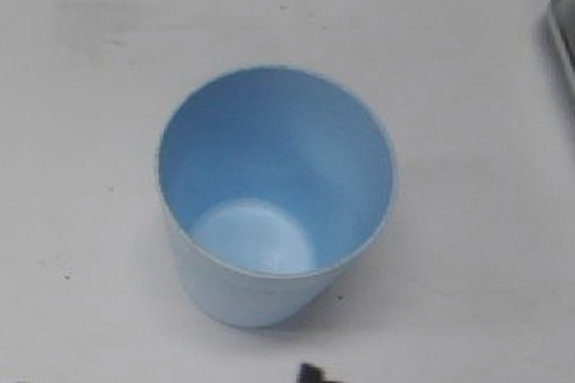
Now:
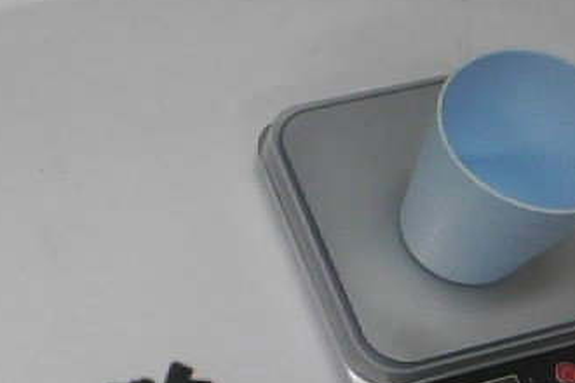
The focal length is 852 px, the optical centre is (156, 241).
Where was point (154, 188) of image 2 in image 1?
[412, 42]
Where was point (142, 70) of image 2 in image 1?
out of view
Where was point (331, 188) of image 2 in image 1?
out of view
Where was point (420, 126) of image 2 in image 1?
out of view
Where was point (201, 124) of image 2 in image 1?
out of view
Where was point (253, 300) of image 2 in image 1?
[522, 182]
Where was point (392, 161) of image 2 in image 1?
out of view
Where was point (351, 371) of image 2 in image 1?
out of view
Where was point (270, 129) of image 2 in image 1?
out of view
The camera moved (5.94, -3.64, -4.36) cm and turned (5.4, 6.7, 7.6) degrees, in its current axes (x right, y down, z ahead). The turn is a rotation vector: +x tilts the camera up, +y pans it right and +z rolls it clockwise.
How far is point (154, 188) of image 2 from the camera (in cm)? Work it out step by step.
Match in image 1: (412, 42)
Lens distortion: small
Corrected for the turn = (412, 42) rotated by (-5.4, -6.7, -7.6) degrees = (281, 105)
Parallax in x = 281 − 154 = 127 px
Pixels from centre = 281 − 156 = 125 px
Depth = (focal length × move right − pixels from centre × move ahead) ÷ parallax = (852 × 5.94 − 125 × (-4.36)) ÷ 127 = (5060.88 − (-545)) ÷ 127 = 5605.88 ÷ 127 = 44.1 cm
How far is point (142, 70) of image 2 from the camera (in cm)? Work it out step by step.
Match in image 1: out of view, so can't triangulate
Estimated depth ≈ 48.3 cm
